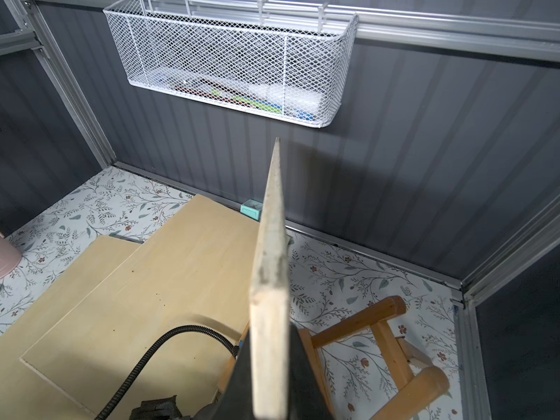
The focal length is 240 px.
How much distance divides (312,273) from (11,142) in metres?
0.869

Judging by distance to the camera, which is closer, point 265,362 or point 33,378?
point 265,362

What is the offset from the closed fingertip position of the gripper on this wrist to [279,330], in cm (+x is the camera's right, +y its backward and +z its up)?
(0.1, 3.3, 1.9)

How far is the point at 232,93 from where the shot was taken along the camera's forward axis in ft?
1.260

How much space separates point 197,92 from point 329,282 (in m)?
0.462

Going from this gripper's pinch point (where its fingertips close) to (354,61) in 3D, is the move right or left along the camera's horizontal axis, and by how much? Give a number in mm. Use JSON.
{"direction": "right", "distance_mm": 123}

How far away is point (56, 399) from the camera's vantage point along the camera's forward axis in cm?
37.2

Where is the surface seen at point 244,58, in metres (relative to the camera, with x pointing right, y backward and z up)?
(-0.052, -0.343, 0.208)

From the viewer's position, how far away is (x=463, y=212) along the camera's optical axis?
47.2 cm

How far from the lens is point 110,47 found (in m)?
0.562

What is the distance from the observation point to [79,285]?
50.2cm

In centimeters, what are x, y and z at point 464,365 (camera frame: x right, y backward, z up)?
(35.1, -45.9, -27.5)

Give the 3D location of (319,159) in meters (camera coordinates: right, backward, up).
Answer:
(0.088, -0.526, 0.106)

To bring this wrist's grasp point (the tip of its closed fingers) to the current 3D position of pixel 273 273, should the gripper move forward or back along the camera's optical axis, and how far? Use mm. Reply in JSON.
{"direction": "back", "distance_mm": 27}

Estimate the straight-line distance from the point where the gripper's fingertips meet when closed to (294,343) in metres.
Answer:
0.016

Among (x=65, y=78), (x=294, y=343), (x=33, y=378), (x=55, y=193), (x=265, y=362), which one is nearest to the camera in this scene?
(x=265, y=362)

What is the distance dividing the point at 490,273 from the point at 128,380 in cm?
68.5

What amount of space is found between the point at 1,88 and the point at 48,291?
50.3 centimetres

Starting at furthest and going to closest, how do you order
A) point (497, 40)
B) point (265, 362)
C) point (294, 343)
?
point (497, 40), point (294, 343), point (265, 362)

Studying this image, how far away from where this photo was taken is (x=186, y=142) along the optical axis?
66.1 cm

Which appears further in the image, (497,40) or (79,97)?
(79,97)

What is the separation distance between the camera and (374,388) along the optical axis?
1.411 feet

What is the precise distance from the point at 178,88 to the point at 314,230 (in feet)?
1.482

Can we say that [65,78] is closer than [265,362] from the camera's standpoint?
No

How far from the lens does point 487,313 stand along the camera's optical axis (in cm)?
51.6

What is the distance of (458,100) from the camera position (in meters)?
0.363

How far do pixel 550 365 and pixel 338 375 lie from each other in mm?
311
